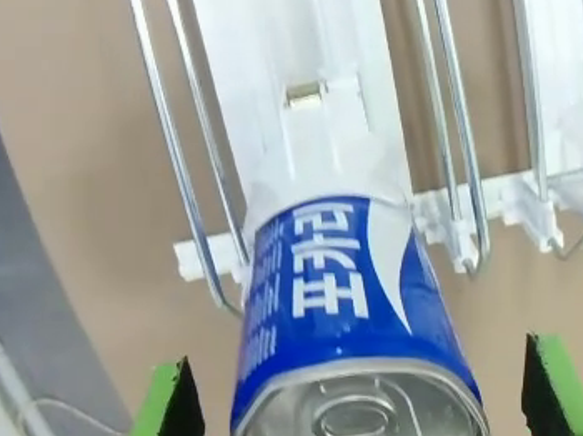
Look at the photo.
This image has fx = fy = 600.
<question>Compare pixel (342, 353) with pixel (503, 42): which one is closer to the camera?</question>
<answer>pixel (342, 353)</answer>
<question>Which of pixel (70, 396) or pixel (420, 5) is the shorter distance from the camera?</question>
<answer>pixel (420, 5)</answer>
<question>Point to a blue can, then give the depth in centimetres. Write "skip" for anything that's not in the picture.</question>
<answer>(358, 325), 11.1cm</answer>
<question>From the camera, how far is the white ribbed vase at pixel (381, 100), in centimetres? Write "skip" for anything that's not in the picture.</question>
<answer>skip</answer>
